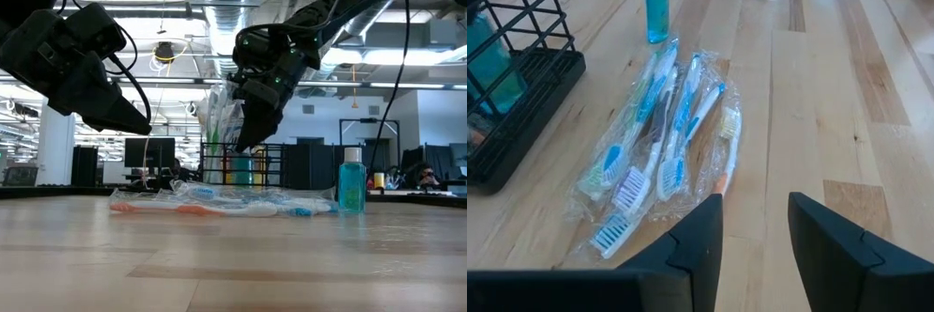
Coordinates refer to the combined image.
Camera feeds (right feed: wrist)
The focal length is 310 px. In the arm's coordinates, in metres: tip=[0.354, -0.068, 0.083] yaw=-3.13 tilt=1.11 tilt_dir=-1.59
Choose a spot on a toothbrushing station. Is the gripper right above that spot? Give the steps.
Toothbrushing station: at (518, 97)
Where the gripper would land: (736, 288)
Gap right in the picture ≈ -0.170 m
Gap up in the picture ≈ 0.123 m
Picture right, in the arm's axes = (cos(yaw), sin(yaw)) = (cos(-3.13), sin(-3.13)) = (-1.000, -0.012)
Picture up, in the arm's axes = (-sin(yaw), cos(yaw)) = (0.012, -1.000)
Move = gap right * picture right + gap up * picture up = -0.170 * (-1.000, -0.012) + 0.123 * (0.012, -1.000) = (0.171, -0.121) m
New position = tip + move = (0.354, -0.068) + (0.171, -0.121) = (0.525, -0.189) m
Distance to move = sqrt(0.171^2 + (-0.121)^2) = 0.209 m
Lined up (within 0.02 m)? 0.209 >= 0.02, so no
